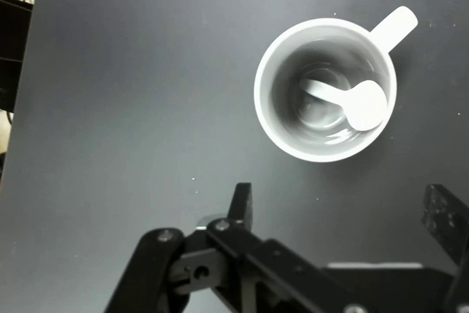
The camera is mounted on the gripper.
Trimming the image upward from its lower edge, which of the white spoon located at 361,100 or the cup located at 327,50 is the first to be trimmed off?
the white spoon
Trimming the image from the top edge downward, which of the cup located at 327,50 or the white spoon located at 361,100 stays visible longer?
the white spoon
